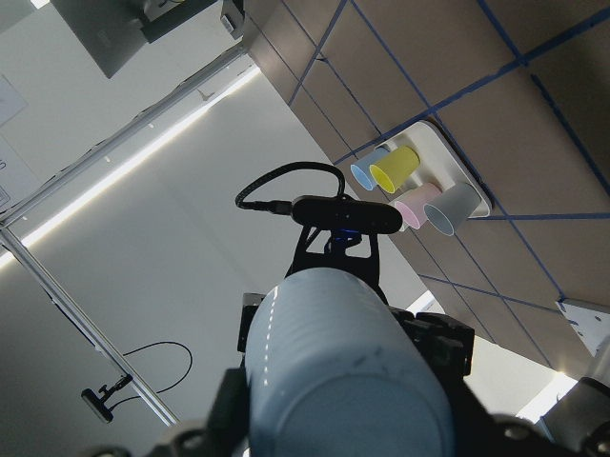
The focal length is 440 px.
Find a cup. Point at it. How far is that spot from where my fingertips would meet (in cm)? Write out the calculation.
Where the fingertips would meet: pixel (339, 388), depth ≈ 16.0 cm
Cup: pixel (456, 204), depth ≈ 80.5 cm
Ahead = object depth - fingertip depth = 80.5 - 16.0 = 64.5 cm
Right of the fingertips ≈ 25.9 cm
Down from the fingertips ≈ -10.2 cm
Total distance = sqrt(ahead^2 + right^2 + down^2) = sqrt(64.5^2 + 25.9^2 + (-10.2)^2) = 70.3 cm
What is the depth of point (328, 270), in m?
0.192
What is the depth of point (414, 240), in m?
1.302
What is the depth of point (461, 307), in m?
1.355
